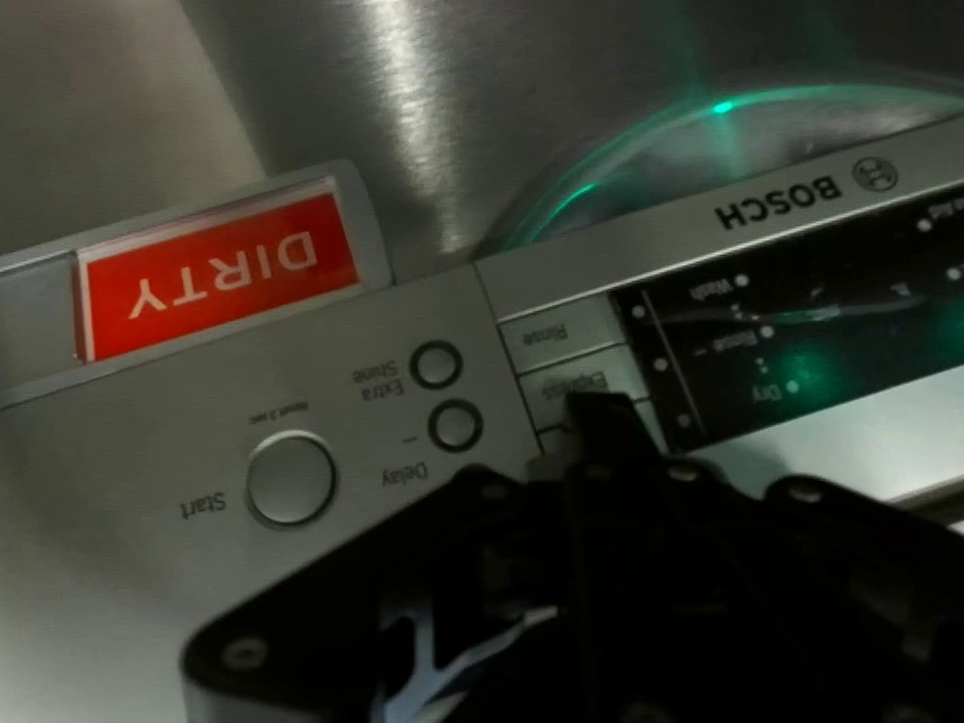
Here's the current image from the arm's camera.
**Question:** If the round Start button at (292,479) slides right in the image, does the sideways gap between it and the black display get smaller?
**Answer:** yes

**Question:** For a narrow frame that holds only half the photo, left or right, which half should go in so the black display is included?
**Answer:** right

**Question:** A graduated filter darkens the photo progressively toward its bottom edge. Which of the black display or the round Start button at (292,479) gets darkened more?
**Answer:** the round Start button

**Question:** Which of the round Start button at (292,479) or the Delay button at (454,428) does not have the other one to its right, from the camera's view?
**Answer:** the Delay button

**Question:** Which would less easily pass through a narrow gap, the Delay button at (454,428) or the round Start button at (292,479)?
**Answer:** the round Start button

